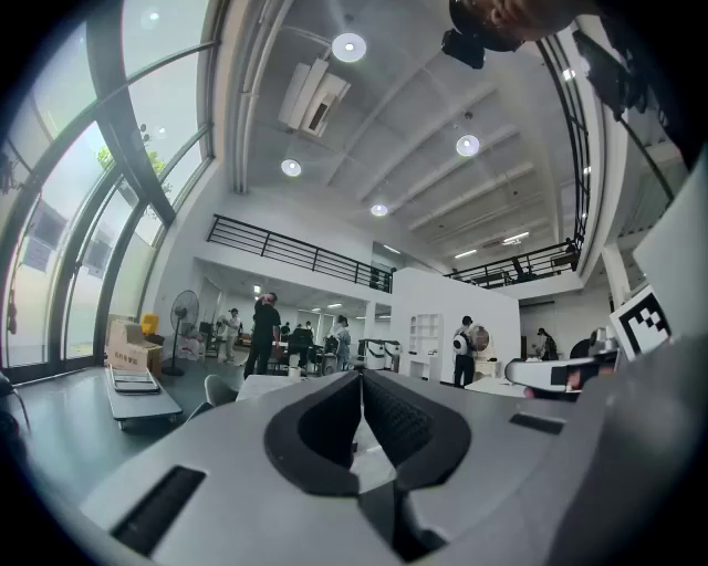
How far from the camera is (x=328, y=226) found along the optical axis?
5.219 metres

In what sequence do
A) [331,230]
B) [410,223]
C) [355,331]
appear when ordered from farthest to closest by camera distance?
[355,331]
[410,223]
[331,230]

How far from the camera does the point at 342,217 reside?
5551 mm

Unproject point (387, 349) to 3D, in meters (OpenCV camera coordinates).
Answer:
(0.830, 1.791, 4.514)

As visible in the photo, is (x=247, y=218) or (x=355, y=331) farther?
(x=355, y=331)

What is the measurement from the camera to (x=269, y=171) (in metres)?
4.361

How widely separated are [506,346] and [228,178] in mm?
7564

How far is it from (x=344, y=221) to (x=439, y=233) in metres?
4.256

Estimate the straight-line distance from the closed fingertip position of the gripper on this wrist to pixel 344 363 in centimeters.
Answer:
321.8

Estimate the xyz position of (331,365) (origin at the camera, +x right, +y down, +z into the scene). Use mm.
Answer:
(-484, 1422, 2829)

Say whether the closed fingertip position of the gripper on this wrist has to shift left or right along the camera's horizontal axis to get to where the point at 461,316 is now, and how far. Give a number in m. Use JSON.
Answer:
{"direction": "right", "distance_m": 2.402}

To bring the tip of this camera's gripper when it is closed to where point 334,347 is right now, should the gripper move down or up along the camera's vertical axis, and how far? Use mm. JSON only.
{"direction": "down", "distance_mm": 1076}

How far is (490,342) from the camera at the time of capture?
281.6cm

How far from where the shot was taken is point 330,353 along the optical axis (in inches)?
116.06

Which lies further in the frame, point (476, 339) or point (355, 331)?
point (355, 331)

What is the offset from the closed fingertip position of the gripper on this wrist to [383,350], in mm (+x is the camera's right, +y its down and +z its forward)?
(676, 1713, 4270)

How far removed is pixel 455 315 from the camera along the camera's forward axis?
366.0cm

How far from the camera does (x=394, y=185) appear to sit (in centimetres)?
503.7

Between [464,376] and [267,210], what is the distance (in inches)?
251.60

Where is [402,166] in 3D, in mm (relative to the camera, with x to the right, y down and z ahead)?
(1323, -3640, 4338)

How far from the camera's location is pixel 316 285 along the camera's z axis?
4.500m

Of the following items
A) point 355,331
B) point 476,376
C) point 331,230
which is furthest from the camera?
point 355,331

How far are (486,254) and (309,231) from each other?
8146 millimetres

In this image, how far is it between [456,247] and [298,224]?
7.143m

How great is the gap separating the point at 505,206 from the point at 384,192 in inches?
178.35

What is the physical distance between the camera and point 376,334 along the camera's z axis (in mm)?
8233
